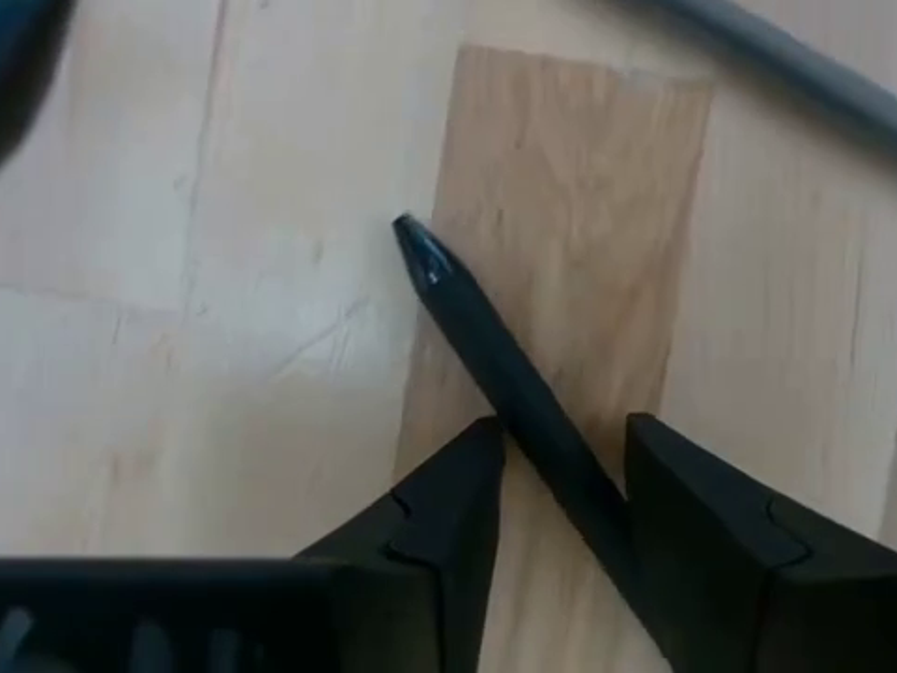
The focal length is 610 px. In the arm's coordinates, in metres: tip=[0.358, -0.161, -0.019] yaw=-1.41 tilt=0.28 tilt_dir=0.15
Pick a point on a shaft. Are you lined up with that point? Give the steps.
Shaft: at (554, 457)
Where the gripper would land: (566, 448)
Error right in the image: about -0.003 m
Error up in the image: about 0.004 m
Image right, in the arm's axes = (cos(yaw), sin(yaw)) = (cos(-1.41), sin(-1.41)) = (0.160, -0.987)
Image up, in the arm's axes = (-sin(yaw), cos(yaw)) = (0.987, 0.160)
Move = error right * image right + error up * image up = -0.003 * (0.160, -0.987) + 0.004 * (0.987, 0.160) = (0.003, 0.004) m
Target = tip + move = (0.358, -0.161) + (0.003, 0.004) = (0.361, -0.157) m
Length of the move = sqrt(0.003^2 + 0.004^2) = 0.005 m
Lined up (within 0.02 m)? 0.005 < 0.02, so yes
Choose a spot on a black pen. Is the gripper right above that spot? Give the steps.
Black pen: at (488, 356)
Where the gripper would land: (566, 448)
Error right in the image: about -0.013 m
Error up in the image: about 0.019 m
Image right, in the arm's axes = (cos(yaw), sin(yaw)) = (cos(-1.41), sin(-1.41)) = (0.160, -0.987)
Image up, in the arm's axes = (-sin(yaw), cos(yaw)) = (0.987, 0.160)
Move = error right * image right + error up * image up = -0.013 * (0.160, -0.987) + 0.019 * (0.987, 0.160) = (0.017, 0.016) m
Target = tip + move = (0.358, -0.161) + (0.017, 0.016) = (0.375, -0.145) m
Length of the move = sqrt(0.017^2 + 0.016^2) = 0.023 m
Lined up (within 0.02 m)? 0.023 >= 0.02, so no
